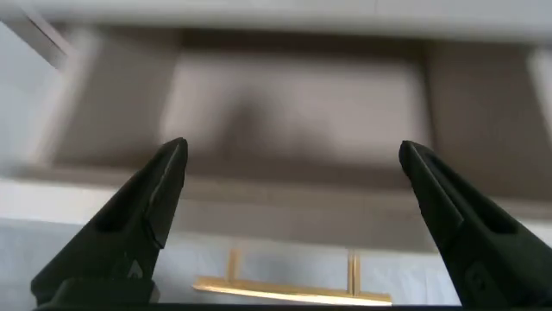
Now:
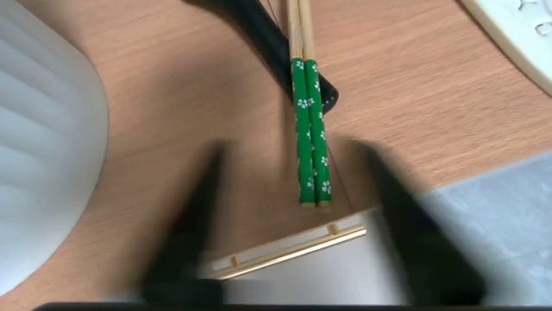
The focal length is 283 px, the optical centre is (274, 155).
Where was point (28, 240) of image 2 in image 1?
out of view
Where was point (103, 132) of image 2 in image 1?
out of view
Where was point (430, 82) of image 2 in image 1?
out of view
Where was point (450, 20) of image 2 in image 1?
out of view
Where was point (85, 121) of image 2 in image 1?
out of view
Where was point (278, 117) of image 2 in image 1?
out of view
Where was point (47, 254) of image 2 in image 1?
out of view
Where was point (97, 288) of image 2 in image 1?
out of view
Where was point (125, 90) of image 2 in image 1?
out of view
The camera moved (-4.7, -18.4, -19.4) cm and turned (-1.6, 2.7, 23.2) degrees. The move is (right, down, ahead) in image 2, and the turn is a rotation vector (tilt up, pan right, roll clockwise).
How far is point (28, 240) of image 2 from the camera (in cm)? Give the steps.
Match in image 1: out of view, so can't triangulate
Depth: about 13.6 cm
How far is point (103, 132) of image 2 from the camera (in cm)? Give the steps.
Match in image 1: out of view, so can't triangulate
Depth: about 17.2 cm
